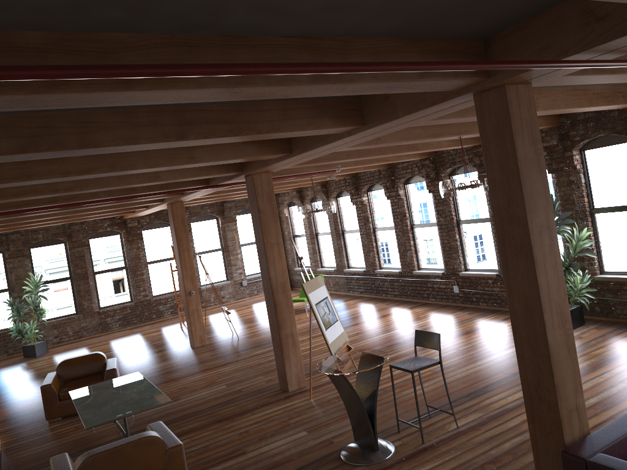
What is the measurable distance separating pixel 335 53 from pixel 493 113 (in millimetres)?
1394

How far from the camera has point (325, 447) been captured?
561 centimetres

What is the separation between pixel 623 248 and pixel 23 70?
28.5ft

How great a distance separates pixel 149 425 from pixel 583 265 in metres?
6.89

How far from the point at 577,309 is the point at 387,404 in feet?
12.2

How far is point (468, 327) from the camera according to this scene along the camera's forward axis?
9416 mm

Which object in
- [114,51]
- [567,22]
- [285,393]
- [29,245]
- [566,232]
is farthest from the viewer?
[29,245]

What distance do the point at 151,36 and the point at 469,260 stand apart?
952cm

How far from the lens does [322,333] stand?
666 centimetres

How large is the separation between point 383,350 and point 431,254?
3.70 m

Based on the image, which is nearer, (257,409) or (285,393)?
(257,409)

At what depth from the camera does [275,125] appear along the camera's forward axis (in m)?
4.47

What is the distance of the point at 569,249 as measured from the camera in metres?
8.44

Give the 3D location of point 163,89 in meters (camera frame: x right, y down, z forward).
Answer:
(-0.71, -0.57, 2.55)

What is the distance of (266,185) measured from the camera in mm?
7615

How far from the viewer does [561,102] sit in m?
6.33

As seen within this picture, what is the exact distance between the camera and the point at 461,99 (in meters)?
4.06

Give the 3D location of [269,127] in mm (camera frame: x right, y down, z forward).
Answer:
(-363, -674, 4438)

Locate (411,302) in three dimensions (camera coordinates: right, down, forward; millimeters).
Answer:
(2223, 2110, 12344)

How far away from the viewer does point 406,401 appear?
651 cm

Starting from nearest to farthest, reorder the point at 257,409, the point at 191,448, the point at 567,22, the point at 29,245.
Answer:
the point at 567,22, the point at 191,448, the point at 257,409, the point at 29,245

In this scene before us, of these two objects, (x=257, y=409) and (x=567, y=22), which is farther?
(x=257, y=409)

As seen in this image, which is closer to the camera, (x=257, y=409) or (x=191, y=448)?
(x=191, y=448)
